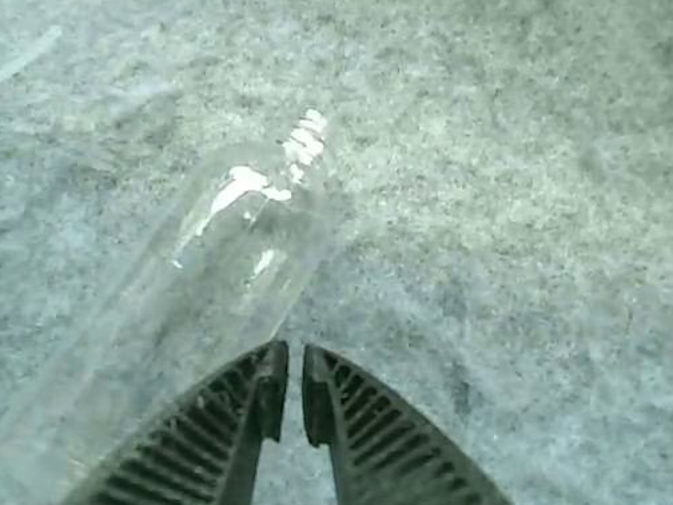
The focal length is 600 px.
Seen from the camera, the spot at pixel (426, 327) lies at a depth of 7 in.
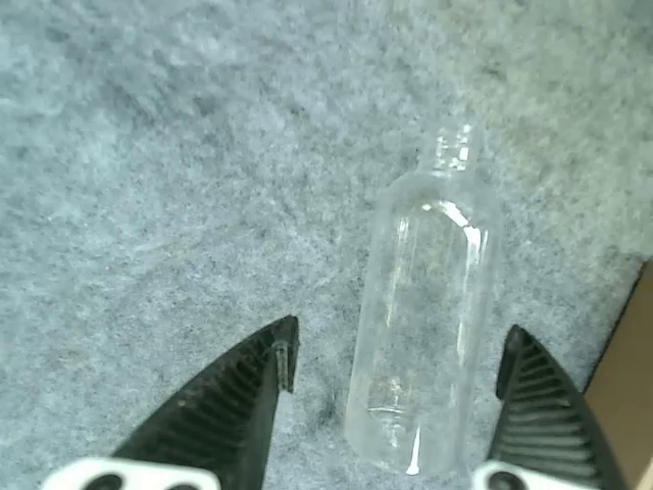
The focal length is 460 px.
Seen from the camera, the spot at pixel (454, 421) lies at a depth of 7 in.
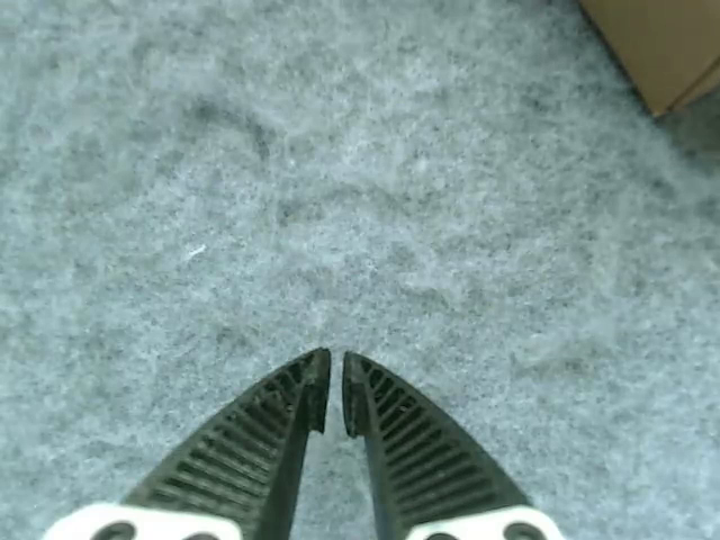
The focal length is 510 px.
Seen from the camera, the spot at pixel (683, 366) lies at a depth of 5 in.
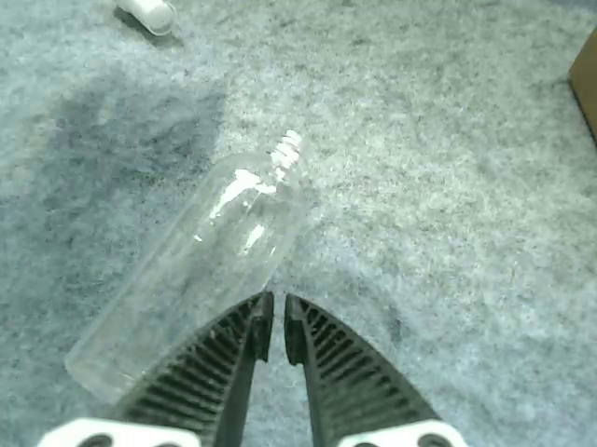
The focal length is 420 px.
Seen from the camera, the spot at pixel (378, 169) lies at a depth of 7 in.
